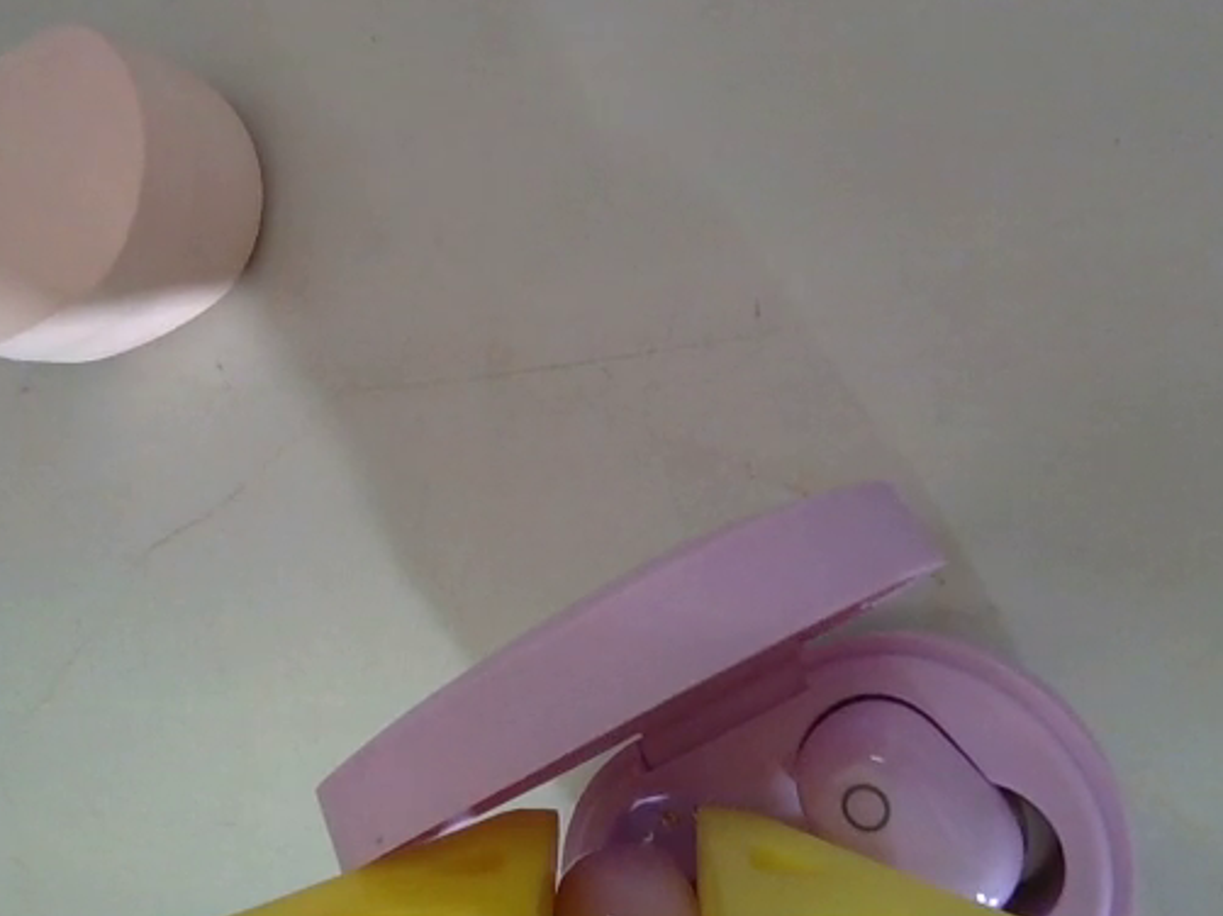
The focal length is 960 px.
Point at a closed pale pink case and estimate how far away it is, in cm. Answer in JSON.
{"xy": [76, 191], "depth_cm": 12.9}
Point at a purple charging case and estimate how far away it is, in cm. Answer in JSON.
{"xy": [637, 654], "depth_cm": 6.4}
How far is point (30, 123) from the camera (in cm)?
13.3
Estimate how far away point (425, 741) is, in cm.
7.0
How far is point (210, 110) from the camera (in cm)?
13.8
